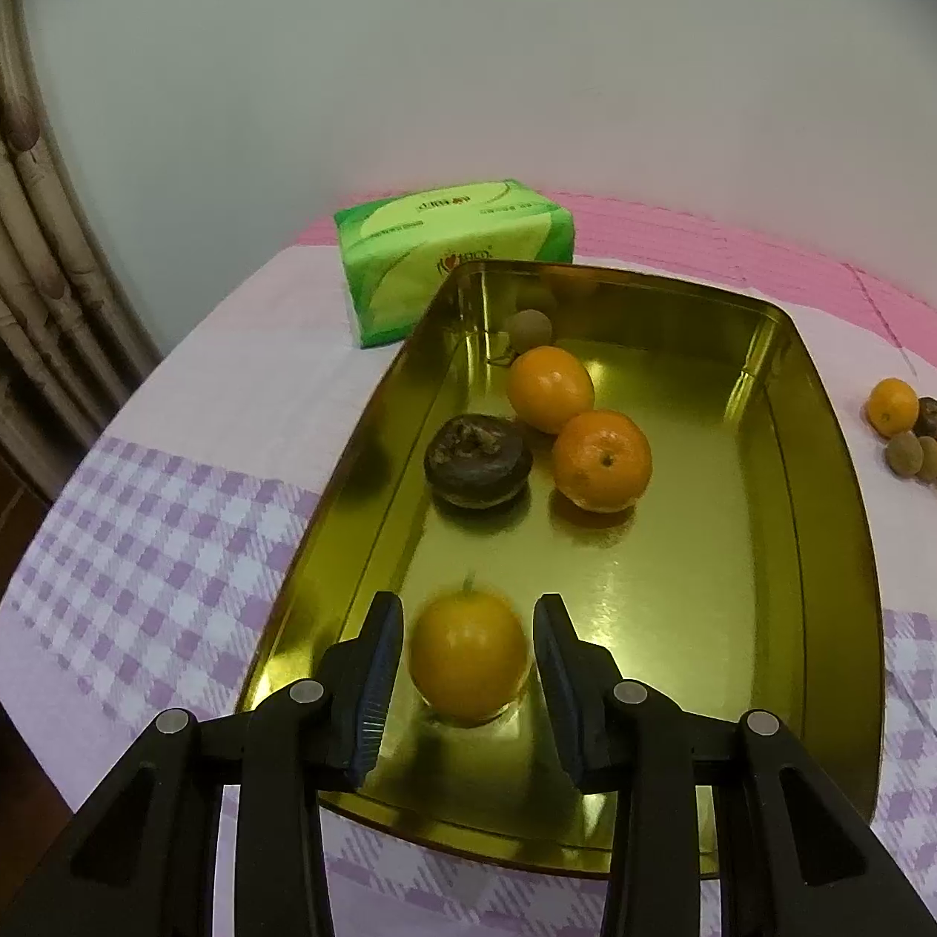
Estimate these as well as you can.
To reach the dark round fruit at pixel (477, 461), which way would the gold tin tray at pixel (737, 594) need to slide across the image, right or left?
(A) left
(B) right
A
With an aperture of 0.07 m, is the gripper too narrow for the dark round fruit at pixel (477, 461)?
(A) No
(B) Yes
A
